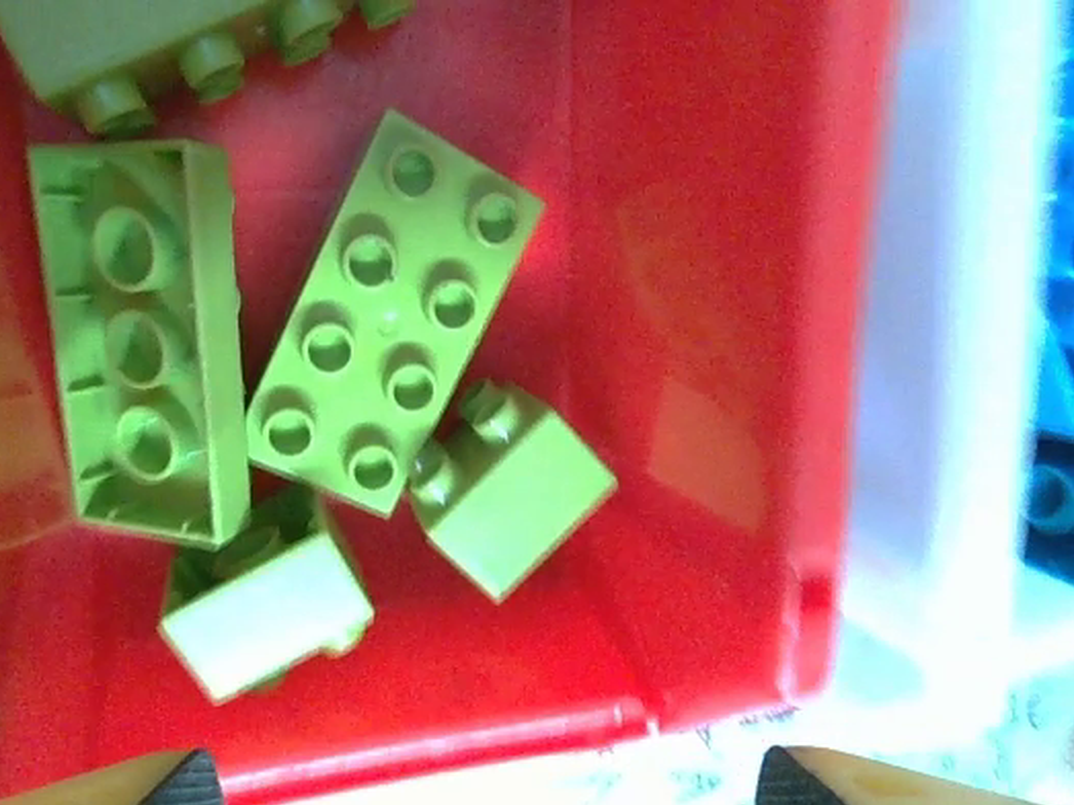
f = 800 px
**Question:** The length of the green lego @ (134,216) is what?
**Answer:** From one end to the other, the green lego @ (134,216) is roughly 2.5 inches.

